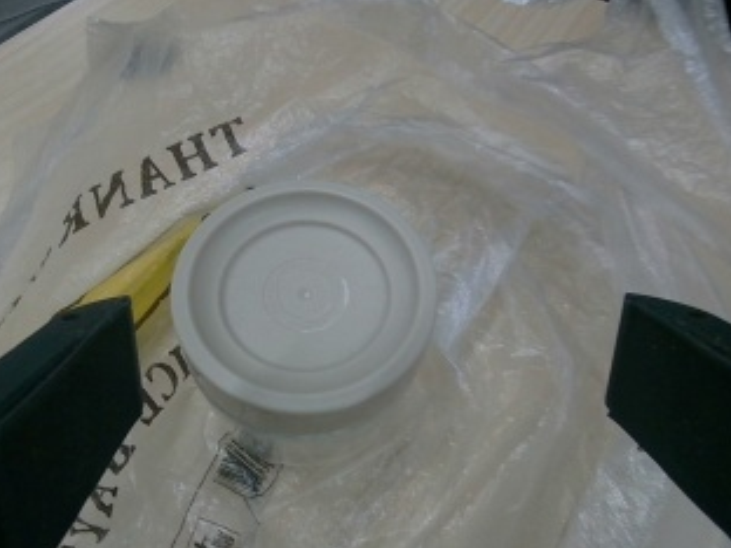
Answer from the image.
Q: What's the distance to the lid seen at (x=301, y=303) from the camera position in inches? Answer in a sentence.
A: The lid seen at (x=301, y=303) lies at roughly 6.0 in from the camera.
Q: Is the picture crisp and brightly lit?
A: No, it is rather dim and slightly soft, with a grainy look.
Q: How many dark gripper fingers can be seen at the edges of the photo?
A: There are two dark gripper fingers, one on each side.
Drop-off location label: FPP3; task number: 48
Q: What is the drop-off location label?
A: The drop-off location label is FPP3.
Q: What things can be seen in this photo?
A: There is a round container with a whitish lid, a clear plastic bag with printed writing, something yellow partly hidden behind the container, a light wood-look surface and the dark fingers of a gripper.
